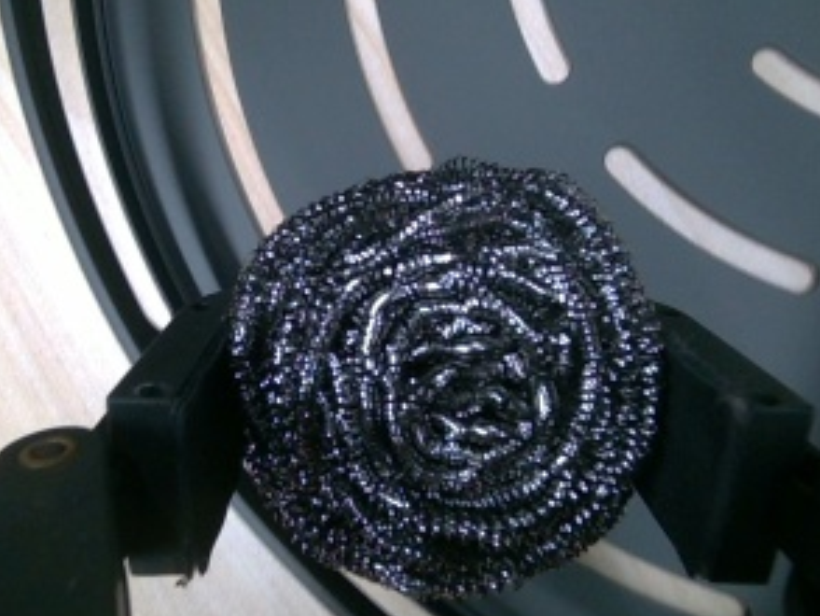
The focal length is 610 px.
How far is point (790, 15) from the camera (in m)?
0.142
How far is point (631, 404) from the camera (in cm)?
6.5
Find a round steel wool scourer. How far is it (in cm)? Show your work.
Pixel: (446, 348)
Opposite edges: (245, 405), (658, 352)
Span in pixels = √((658 − 245)² + (405 − 352)²) = 416 px
Real span ≈ 4.6 cm
Depth = focal length × real span / span in pixels = 610 × 4.6 / 416 = 6.7 cm
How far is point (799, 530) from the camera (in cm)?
6.4
